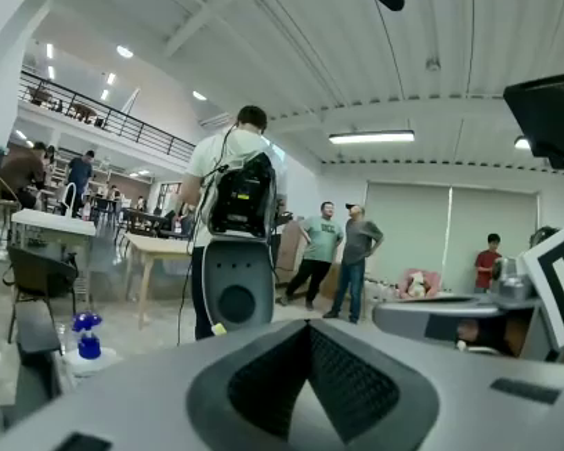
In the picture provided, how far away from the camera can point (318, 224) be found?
275.6 cm

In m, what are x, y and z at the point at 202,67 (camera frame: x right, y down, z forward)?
(-0.984, -1.862, 2.068)

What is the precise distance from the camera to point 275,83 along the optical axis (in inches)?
87.40

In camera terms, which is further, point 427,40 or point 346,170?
point 346,170

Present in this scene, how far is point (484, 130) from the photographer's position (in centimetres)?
183.3

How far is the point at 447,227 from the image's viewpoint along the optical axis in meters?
3.075

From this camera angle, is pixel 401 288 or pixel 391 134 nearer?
pixel 391 134

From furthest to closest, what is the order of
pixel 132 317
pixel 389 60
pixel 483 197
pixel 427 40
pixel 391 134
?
pixel 483 197 → pixel 391 134 → pixel 132 317 → pixel 389 60 → pixel 427 40

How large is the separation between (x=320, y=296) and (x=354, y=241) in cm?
148.4

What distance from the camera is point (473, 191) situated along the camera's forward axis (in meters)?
2.837

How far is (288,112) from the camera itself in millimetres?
2826

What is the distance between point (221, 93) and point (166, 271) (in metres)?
2.335

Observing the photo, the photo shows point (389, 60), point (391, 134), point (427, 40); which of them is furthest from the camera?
point (391, 134)

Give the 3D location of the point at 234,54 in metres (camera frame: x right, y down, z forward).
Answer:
(-0.545, -1.798, 1.830)

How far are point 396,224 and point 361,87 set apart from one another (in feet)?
8.569

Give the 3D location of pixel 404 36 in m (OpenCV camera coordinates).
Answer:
(0.953, -1.547, 1.158)

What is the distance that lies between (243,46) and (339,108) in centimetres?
140.0

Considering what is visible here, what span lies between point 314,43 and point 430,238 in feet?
11.611

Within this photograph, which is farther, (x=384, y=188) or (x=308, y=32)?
(x=384, y=188)

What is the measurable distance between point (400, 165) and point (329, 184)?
1.513 m

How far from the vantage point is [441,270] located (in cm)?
305.9

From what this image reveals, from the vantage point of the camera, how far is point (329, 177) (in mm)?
4383

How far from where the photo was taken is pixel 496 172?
8.059 feet
